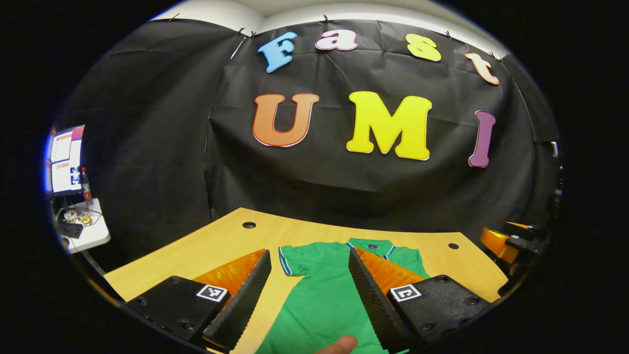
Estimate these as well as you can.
**Question:** Which is the more distant of the light wooden table at pixel (221, 246) and the spot at (418, 132)?
**Answer:** the spot at (418, 132)

**Question:** Say how far the light wooden table at pixel (221, 246) is from the spot at (384, 123). (in centimeters)
**Answer:** 70.9 cm

**Question:** Along the viewing direction, how far away is the spot at (367, 107)? (in centimeters)
**Answer:** 49.7 cm

**Question:** Can you see whether the spot at (423, 195) or the spot at (214, 218) is farther from the camera?
**Answer:** the spot at (214, 218)

**Question:** is the spot at (221, 166) behind the spot at (384, 123) depth-wise
**Answer:** yes

**Question:** Please report the distance between the lens and the spot at (207, 227). (in centimeters)
**Answer:** 45.5 cm

**Question:** I'm wondering how far the spot at (207, 227) is from the spot at (221, 166). (in centimeters)
**Answer:** 39.3 cm

**Question:** Checking: how far is the spot at (367, 107) from the spot at (418, 132)? (in centimeters)
**Answer:** 21.4 cm

